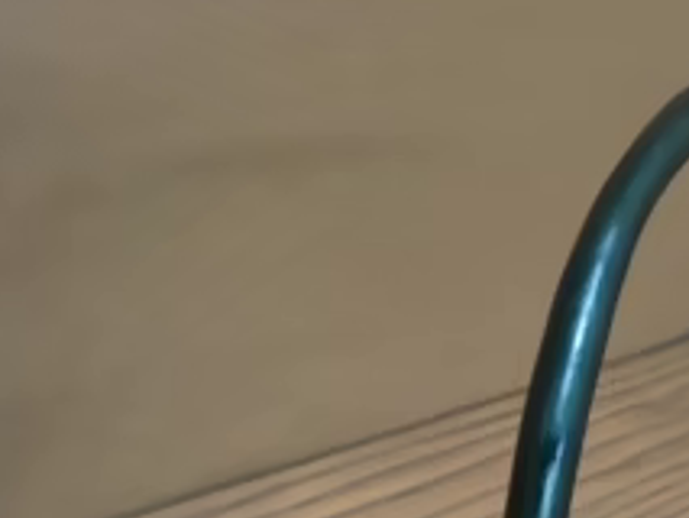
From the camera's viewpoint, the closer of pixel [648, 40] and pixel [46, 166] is pixel [46, 166].
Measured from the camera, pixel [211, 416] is 0.315 m away.
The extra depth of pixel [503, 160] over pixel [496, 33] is 0.040 m.
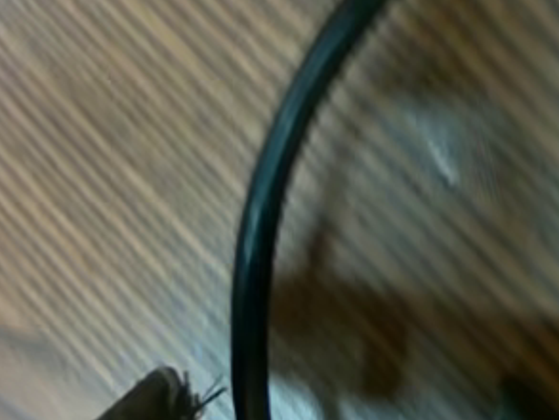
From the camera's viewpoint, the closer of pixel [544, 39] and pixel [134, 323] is pixel [544, 39].
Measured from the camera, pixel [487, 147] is 0.089 m away.
